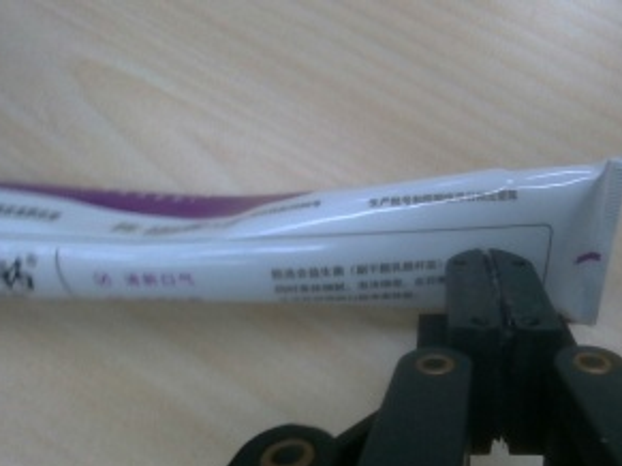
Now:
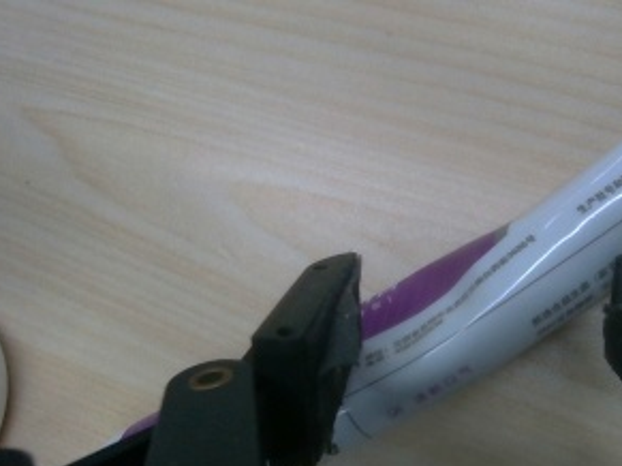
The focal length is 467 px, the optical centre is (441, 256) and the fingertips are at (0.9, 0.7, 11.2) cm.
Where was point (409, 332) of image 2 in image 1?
[171, 225]
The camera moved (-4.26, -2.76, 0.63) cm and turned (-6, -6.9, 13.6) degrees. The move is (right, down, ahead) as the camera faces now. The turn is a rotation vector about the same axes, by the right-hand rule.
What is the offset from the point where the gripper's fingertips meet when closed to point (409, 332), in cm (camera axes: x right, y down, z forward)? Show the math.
Same point in image 1: (171, 225)
Lens distortion: small
Corrected for the turn = (171, 225) rotated by (6, 6.9, -13.6) degrees = (235, 234)
Parallax in x = 235 - 409 = -174 px
Pixels from centre = 235 - 441 = -206 px
Depth = (focal length * move right - pixels from centre * move ahead) / parallax = (467 * (-4.26) - (-206) * 0.63) / (-174) = (-1989.42 - (-129.78)) / (-174) = -1859.64 / (-174) = 10.7 cm
Right of the camera = (x - centre x) * depth / focal length = (409 - 441) * 10.7 / 467 = -0.7 cm
Down from the camera = (y - centre y) * depth / focal length = (332 - 256) * 10.7 / 467 = 1.7 cm
From the fingertips = (right, down, depth) - fingertips = (-0.7, 1.7, 10.7) - (0.9, 0.7, 11.2) = (-1.6, 1.0, -0.5) cm
Between the fingers? yes
